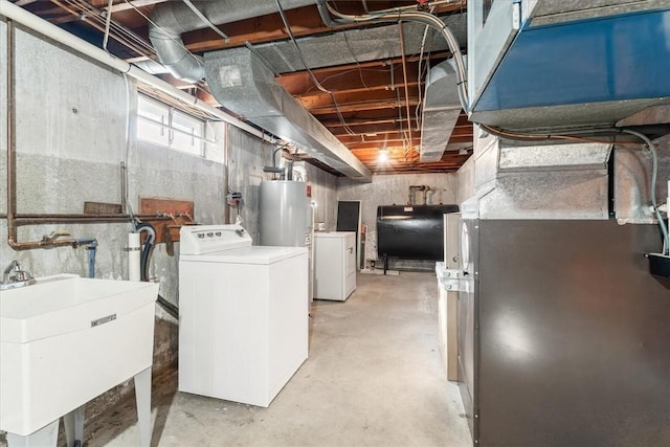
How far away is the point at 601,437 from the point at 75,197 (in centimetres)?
295

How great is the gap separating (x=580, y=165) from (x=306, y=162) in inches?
171

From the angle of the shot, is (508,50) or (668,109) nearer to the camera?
(508,50)

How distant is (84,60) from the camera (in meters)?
1.78

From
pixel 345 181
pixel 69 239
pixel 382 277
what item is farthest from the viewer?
pixel 345 181

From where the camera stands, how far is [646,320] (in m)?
1.37

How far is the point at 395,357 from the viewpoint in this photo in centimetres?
266

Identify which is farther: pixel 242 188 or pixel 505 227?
pixel 242 188

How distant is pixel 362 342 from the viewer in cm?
298

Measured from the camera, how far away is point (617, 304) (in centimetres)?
139

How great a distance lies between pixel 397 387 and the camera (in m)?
2.20

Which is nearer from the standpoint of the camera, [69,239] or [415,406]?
[69,239]

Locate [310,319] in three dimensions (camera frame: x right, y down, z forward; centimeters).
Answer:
(-30, 116, 367)

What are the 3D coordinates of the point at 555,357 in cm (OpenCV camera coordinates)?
(105, 64, 145)

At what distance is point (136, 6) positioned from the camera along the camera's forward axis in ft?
4.92

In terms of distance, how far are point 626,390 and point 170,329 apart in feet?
9.32

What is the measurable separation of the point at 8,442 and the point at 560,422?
7.20 ft

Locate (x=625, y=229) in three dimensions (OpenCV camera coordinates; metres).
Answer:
(1.31, 0.03, 1.38)

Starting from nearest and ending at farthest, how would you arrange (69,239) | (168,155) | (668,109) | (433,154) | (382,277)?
(668,109)
(69,239)
(168,155)
(433,154)
(382,277)

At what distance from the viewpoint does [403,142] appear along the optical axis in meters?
4.26

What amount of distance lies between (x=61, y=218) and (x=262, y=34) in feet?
4.79

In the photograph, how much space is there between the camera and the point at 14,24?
4.76 ft

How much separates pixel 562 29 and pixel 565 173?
38.1 inches
